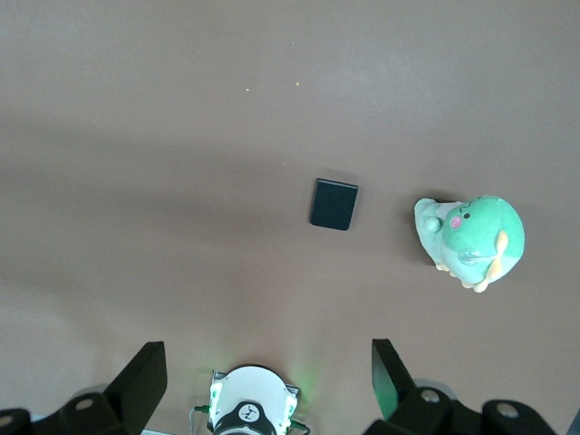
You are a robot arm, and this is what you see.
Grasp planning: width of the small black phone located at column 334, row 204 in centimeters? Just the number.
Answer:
7.6
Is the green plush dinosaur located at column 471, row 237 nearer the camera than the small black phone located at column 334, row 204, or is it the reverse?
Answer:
green plush dinosaur
